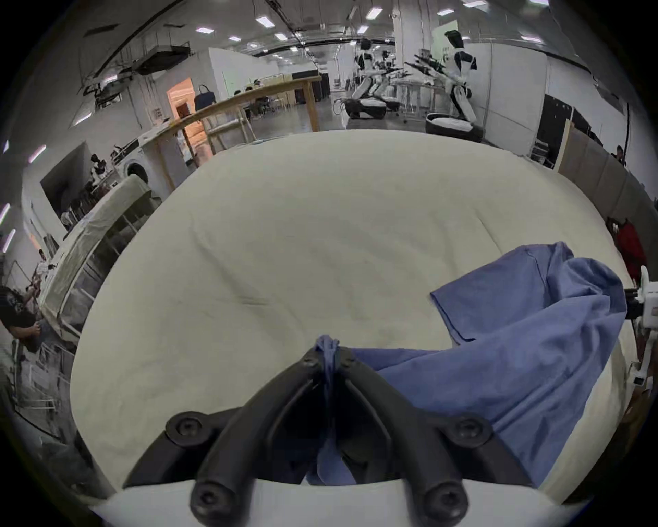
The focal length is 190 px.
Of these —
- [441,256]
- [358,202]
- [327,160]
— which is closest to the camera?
[441,256]

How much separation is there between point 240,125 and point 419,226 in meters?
2.713

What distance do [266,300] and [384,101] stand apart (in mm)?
4542

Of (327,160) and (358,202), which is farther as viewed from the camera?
(327,160)

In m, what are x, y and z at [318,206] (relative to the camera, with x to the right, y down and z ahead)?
(-0.018, -0.099, 0.325)

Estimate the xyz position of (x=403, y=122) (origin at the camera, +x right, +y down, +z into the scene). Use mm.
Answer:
(1236, -2369, 2553)

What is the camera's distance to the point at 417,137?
60.2cm

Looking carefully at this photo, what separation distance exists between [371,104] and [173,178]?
10.058 ft

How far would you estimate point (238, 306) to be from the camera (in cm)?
21.4

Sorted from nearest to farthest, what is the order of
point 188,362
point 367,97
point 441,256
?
point 188,362, point 441,256, point 367,97

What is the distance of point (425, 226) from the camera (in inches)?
10.55

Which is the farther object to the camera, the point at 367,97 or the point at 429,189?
the point at 367,97

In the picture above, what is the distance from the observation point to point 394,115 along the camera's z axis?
2943 millimetres

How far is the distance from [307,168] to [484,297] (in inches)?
17.57

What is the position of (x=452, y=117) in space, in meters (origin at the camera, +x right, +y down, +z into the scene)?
(1.474, -1.755, 1.572)

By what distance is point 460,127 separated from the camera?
1.486 m

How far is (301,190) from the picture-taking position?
1.217 ft

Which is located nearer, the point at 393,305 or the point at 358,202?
the point at 393,305

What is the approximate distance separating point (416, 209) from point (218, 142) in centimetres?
321.2

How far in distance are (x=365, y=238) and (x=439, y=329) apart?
0.151 metres

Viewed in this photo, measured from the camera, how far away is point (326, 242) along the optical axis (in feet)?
0.872

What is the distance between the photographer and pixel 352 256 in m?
0.245

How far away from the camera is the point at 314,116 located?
3.948 feet
